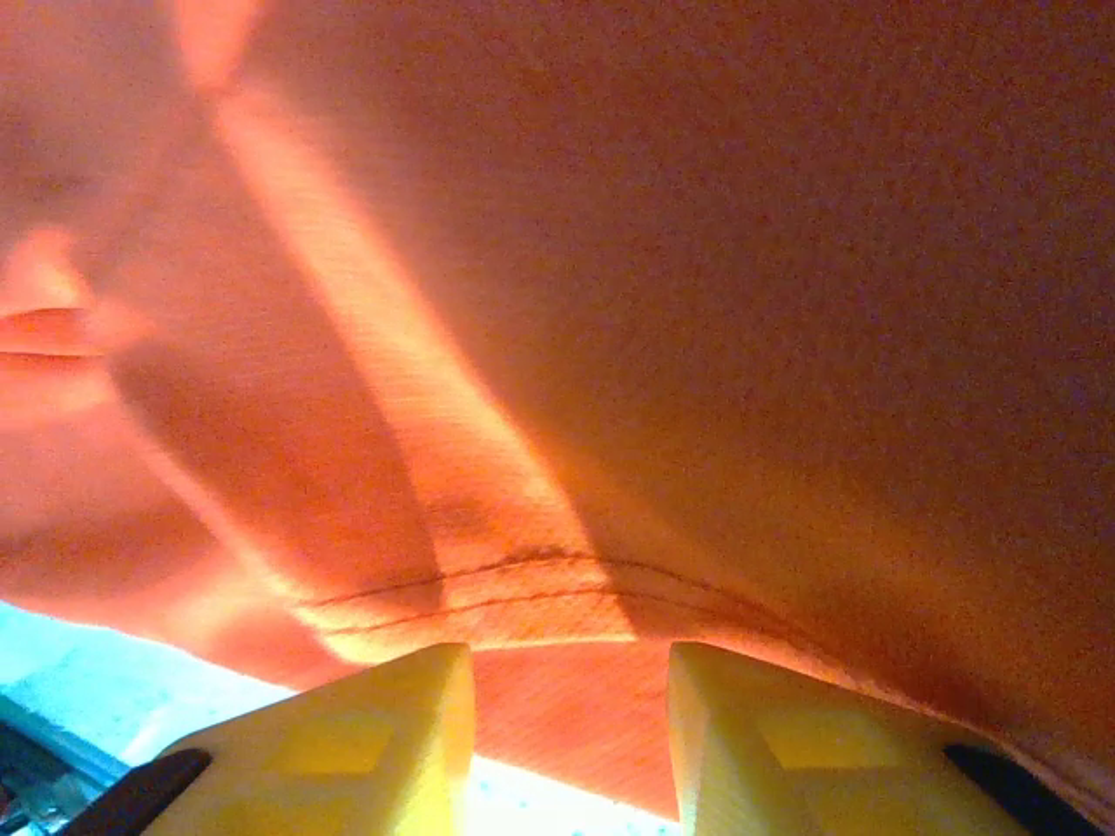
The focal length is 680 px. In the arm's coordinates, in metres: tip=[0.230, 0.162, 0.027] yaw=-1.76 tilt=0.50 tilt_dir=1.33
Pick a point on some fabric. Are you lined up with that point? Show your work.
Fabric: pixel (567, 338)
Spot straight below the gripper: (609, 622)
Error right in the picture ≈ -0.008 m
Error up in the picture ≈ 0.042 m
Picture right, in the arm's axes = (cos(yaw), sin(yaw)) = (cos(-1.76), sin(-1.76)) = (-0.188, -0.982)
Picture up, in the arm's axes = (-sin(yaw), cos(yaw)) = (0.982, -0.188)
Move = error right × picture right + error up × picture up = -0.008 × (-0.188, -0.982) + 0.042 × (0.982, -0.188) = (0.043, 0.000) m
Target = tip + move = (0.230, 0.162) + (0.043, 0.000) = (0.273, 0.162) m
Length of the move = √(0.043² + 0.000²) = 0.043 m
Lined up (within 0.02 m)? 0.043 ≥ 0.02, so no
